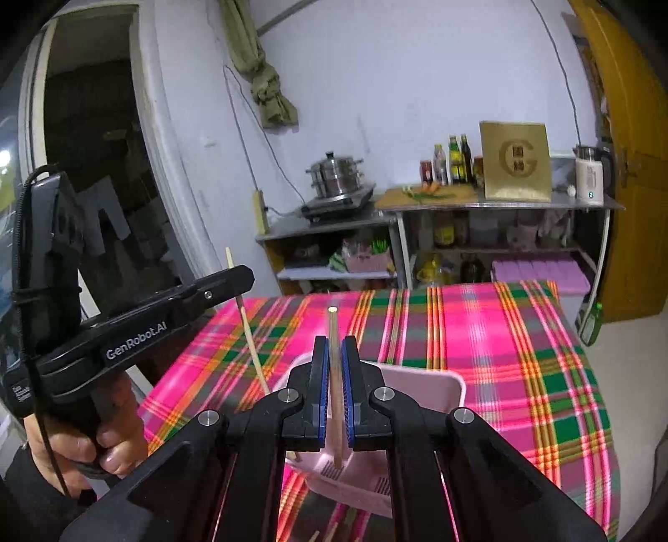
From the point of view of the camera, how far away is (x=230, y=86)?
3.336 ft

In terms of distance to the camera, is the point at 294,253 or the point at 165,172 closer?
the point at 165,172

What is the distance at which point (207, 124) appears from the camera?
37.67 inches

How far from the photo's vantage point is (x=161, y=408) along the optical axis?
1.187 feet

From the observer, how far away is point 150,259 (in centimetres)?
248.3

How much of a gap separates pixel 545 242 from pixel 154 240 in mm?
3539

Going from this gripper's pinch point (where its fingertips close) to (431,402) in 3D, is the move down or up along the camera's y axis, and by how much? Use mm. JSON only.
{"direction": "down", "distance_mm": 65}

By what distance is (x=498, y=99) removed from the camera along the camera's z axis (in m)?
0.855

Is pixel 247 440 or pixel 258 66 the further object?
pixel 258 66

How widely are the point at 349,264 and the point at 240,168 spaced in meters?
0.740

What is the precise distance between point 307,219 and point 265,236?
0.248 m

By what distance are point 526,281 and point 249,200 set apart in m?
1.226

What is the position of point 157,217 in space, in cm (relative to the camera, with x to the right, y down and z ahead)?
(-201.8, -72.7, 241.0)

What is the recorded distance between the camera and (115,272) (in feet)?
6.781

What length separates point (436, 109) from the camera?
1.036 meters

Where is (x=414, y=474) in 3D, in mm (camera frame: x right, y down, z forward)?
(20, 47, 46)

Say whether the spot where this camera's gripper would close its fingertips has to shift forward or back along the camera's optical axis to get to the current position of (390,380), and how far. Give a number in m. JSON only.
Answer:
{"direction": "forward", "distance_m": 0.063}

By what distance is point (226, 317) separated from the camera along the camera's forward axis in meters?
0.603

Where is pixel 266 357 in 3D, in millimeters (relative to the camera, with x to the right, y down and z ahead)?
(-117, 140, 438)

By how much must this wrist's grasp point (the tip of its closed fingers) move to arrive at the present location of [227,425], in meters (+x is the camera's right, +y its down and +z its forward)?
(-0.034, 0.010, -0.062)

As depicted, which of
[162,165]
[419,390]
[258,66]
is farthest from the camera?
[258,66]

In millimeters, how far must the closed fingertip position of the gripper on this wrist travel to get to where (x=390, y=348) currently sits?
284

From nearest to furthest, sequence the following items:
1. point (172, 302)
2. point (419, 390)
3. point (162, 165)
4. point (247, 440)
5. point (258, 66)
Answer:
1. point (247, 440)
2. point (172, 302)
3. point (419, 390)
4. point (162, 165)
5. point (258, 66)

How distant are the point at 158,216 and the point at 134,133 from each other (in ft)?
3.534

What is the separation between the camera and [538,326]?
0.311 m

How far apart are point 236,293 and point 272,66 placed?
1675 mm

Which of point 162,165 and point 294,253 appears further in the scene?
point 294,253
